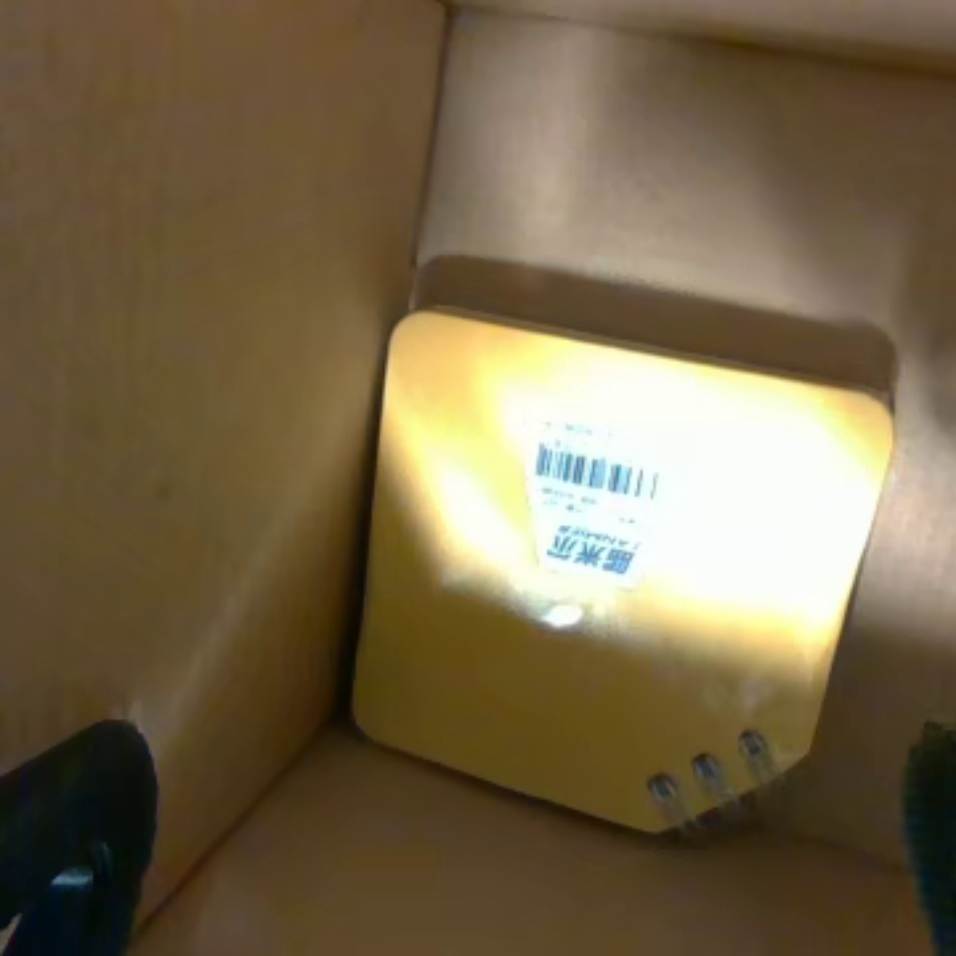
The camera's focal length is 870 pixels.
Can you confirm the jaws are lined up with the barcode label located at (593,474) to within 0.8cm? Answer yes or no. no
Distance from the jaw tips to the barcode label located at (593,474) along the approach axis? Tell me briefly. The barcode label located at (593,474): 5.0cm.
